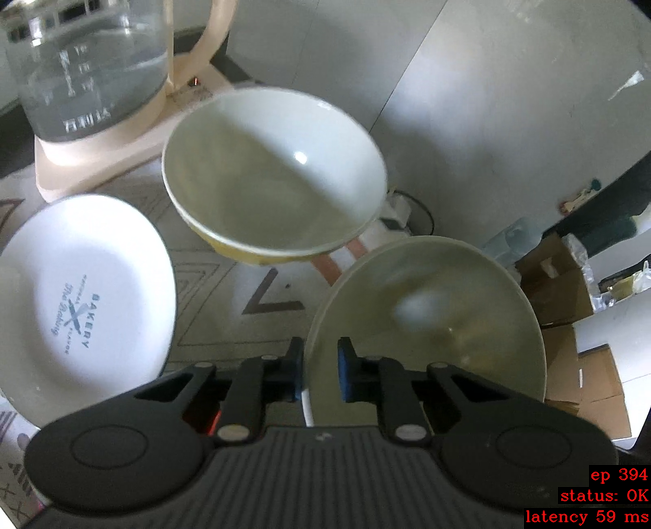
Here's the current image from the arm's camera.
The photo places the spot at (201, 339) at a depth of 19.2 centimetres.
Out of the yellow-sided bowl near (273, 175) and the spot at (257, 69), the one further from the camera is the spot at (257, 69).
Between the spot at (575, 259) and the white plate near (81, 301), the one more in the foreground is the white plate near (81, 301).
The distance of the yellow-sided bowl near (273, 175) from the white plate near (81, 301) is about 19.3 centimetres.
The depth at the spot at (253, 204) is 24.5 centimetres.
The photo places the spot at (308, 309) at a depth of 22.4 centimetres.
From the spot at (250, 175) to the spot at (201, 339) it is 14.5 centimetres.
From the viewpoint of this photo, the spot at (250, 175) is 25.3 centimetres away.
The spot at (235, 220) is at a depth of 23.2 centimetres.
